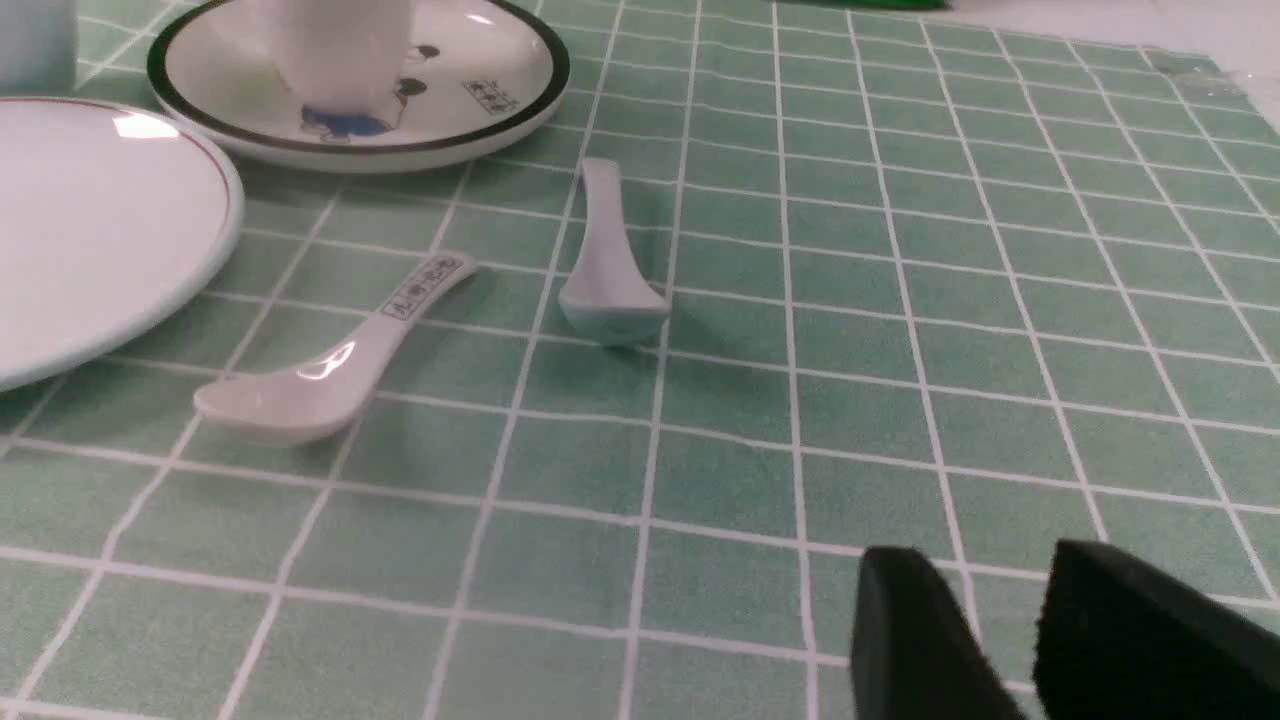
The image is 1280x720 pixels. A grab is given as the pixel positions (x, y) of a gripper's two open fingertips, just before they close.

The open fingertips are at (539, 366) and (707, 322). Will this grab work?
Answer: No

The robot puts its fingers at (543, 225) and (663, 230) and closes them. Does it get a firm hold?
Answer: Yes

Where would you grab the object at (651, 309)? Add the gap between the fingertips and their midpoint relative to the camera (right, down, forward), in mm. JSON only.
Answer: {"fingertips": [[558, 241], [654, 251]], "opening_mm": 40, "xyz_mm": [-21, -54, 375]}

